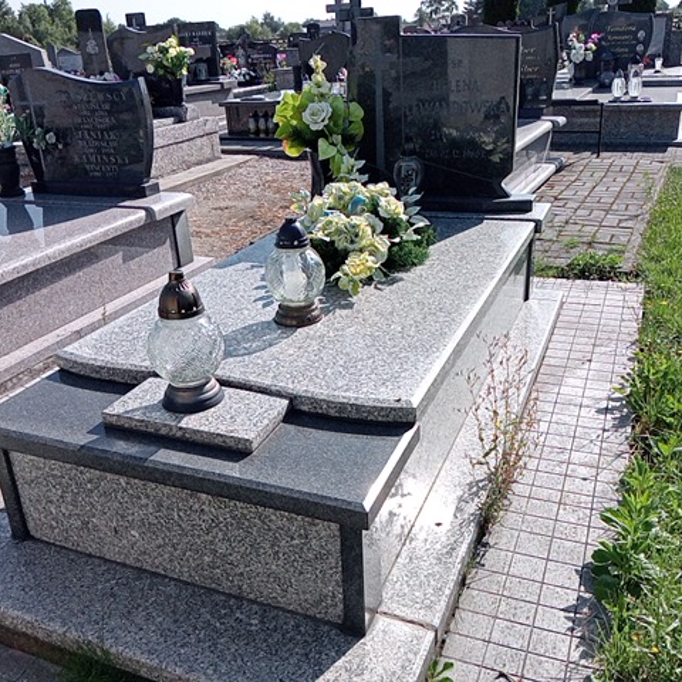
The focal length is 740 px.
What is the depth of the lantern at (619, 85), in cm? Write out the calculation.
Edges: (618, 70), (618, 100)
Physical span ≈ 29.0 cm
Span in pixels = 100 − 70 = 30 px
Depth = focal length × physical span / span in pixels = 740 × 29.0 / 30 = 715.3 cm
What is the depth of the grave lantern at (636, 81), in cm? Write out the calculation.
Edges: (635, 64), (634, 99)
Physical span ≈ 33.5 cm
Span in pixels = √((635 − 634)² + (99 − 64)²) = 35 px
Depth = focal length × physical span / span in pixels = 740 × 33.5 / 35 = 708.3 cm
